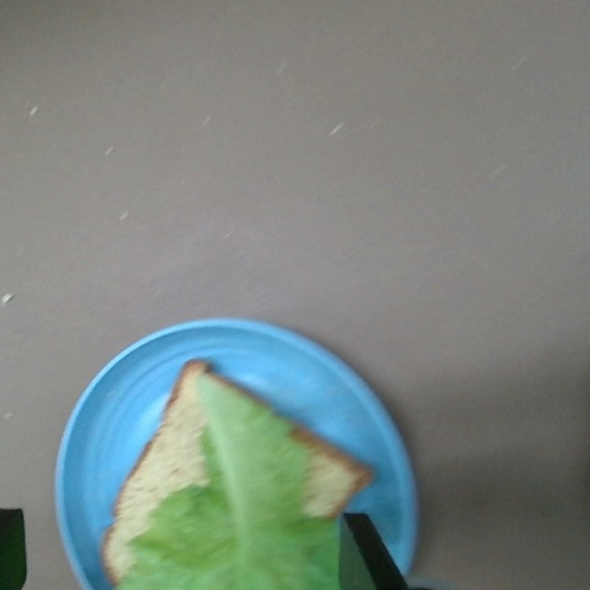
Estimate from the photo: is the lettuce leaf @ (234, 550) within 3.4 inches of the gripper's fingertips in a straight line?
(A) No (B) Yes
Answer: (A) No
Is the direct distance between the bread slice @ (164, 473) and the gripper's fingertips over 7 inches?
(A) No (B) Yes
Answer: (A) No
